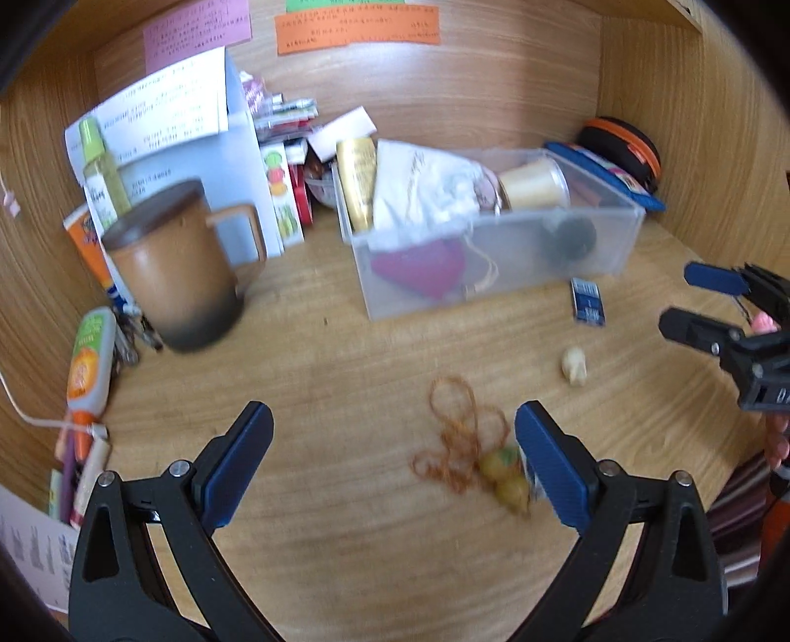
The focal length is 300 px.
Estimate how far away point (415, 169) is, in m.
0.236
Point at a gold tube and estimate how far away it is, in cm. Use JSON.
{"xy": [355, 152], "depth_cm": 24.0}
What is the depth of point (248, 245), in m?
0.283
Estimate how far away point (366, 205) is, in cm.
25.2
